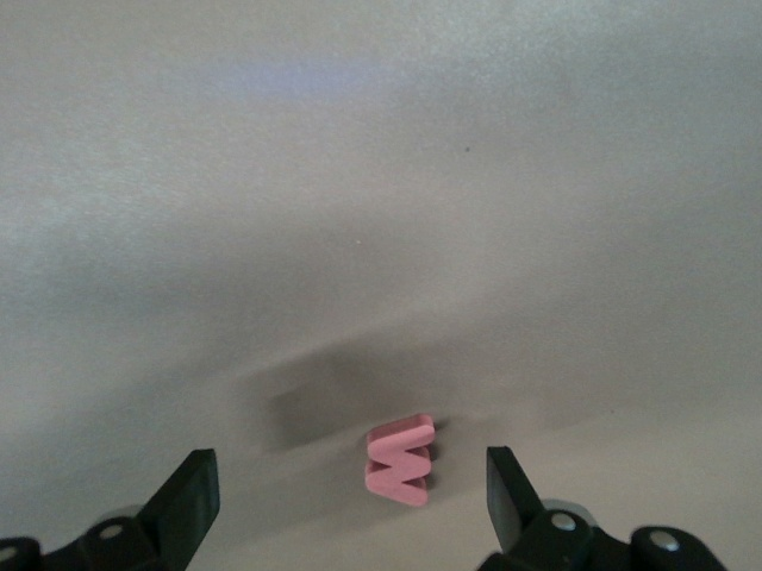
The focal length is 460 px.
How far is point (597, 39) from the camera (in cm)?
14.0
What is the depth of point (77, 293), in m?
0.152
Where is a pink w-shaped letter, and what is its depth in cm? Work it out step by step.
Pixel: (398, 464)
Edges: (393, 499), (402, 419)
Size in the image = √((402 − 393)² + (499 − 419)²) = 81 px
Actual size ≈ 3.1 cm
Depth = focal length × actual size / size in the image = 460 × 3.1 / 81 = 17.6 cm
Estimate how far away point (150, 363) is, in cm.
16.0
